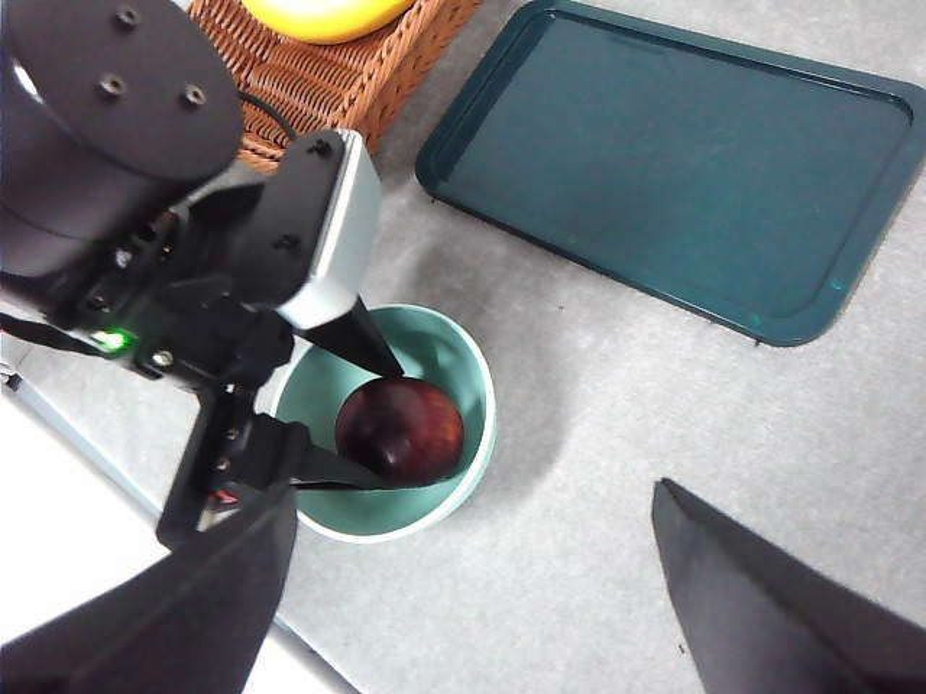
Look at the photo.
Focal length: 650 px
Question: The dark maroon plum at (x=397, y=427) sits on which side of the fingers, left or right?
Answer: left

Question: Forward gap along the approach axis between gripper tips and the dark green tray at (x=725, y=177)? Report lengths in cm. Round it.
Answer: 27

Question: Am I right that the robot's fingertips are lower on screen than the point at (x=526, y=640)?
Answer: nope

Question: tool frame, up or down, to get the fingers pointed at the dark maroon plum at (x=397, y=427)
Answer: down

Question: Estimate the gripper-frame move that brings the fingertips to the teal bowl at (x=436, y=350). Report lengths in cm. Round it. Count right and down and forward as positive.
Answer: [-2, 6, 22]

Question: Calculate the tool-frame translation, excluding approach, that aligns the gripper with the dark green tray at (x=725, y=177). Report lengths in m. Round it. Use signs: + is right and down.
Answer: [0.14, -0.03]

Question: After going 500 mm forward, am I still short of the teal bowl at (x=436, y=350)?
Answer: nope

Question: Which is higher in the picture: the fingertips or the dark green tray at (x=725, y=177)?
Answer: the dark green tray at (x=725, y=177)

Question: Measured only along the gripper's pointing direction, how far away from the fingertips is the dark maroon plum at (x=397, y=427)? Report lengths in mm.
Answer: 169

